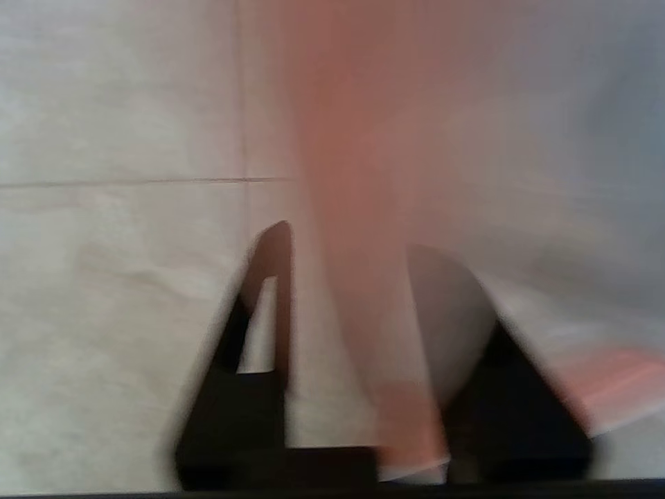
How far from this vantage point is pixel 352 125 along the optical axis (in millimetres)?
278

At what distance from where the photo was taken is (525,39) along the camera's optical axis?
27.6 cm

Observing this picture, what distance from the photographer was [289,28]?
0.278 metres

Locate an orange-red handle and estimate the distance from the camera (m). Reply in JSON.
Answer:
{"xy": [348, 138], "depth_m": 0.282}

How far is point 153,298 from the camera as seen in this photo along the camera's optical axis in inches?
13.54

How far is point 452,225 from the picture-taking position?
30.7cm

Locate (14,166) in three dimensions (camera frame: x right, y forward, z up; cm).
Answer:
(-21.3, 28.7, 5.5)

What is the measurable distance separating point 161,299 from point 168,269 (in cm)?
2.8

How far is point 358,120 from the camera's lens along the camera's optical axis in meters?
0.276

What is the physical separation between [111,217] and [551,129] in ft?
0.982

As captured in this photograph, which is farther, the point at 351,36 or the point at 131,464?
the point at 131,464

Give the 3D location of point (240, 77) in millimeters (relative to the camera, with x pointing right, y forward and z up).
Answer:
(-60, 286, 109)

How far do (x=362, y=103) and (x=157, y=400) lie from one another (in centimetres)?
30.6

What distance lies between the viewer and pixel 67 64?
271 mm

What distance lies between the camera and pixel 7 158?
0.285 metres

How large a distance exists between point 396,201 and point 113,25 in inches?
8.17
